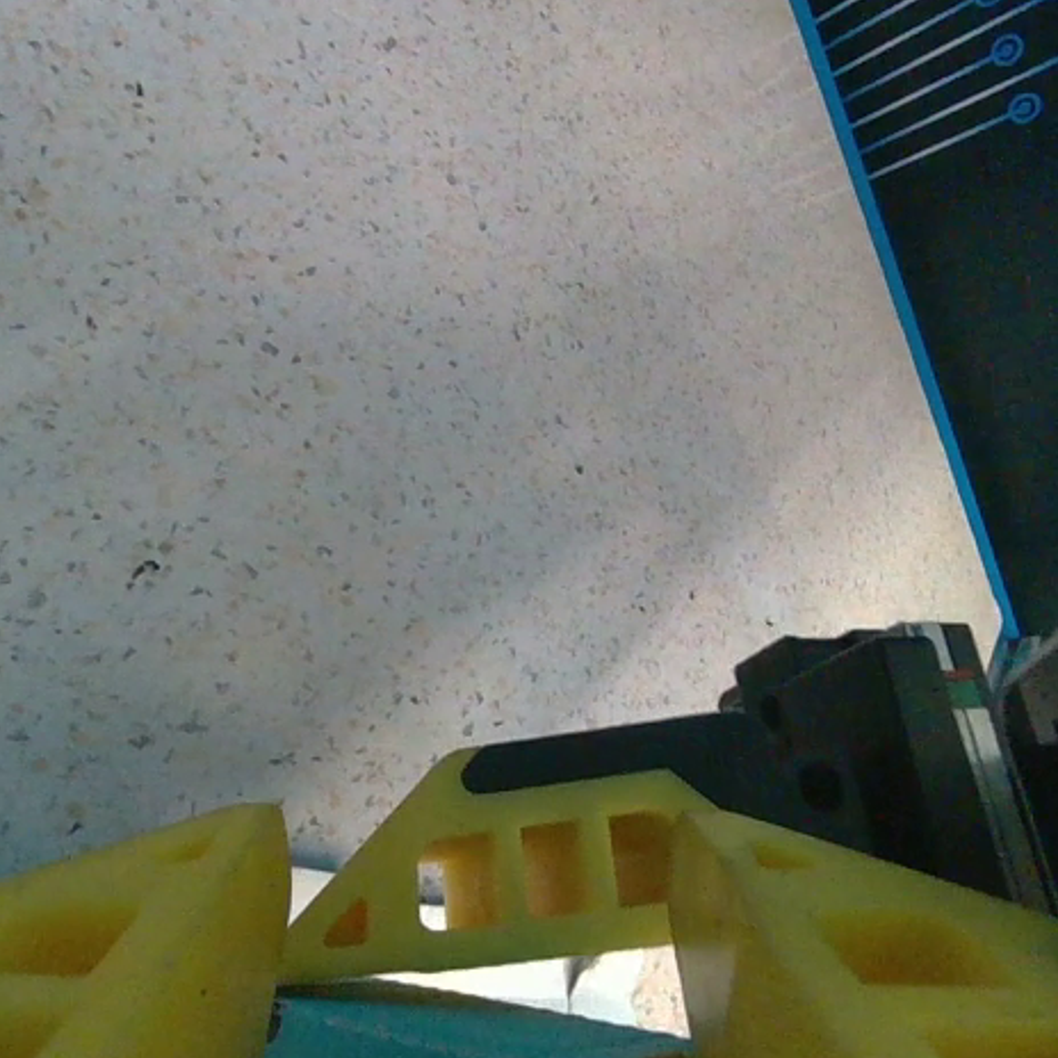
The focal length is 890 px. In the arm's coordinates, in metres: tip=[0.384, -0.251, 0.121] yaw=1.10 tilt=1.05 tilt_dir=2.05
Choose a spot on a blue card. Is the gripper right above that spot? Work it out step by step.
Blue card: at (466, 1045)
Spot straight below the gripper: (341, 849)
Error right in the picture ≈ 0.001 m
Error up in the picture ≈ -0.019 m
Picture right, in the arm's axes = (cos(yaw), sin(yaw)) = (cos(1.10), sin(1.10)) = (0.454, 0.891)
Picture up, in the arm's axes = (-sin(yaw), cos(yaw)) = (-0.891, 0.454)
Move = error right × picture right + error up × picture up = 0.001 × (0.454, 0.891) + (-0.019) × (-0.891, 0.454) = (0.017, -0.008) m
Target = tip + move = (0.384, -0.251) + (0.017, -0.008) = (0.401, -0.259) m
Length of the move = √(0.017² + (-0.008)²) = 0.019 m
Lined up (within 0.02 m)? 0.019 < 0.02, so yes
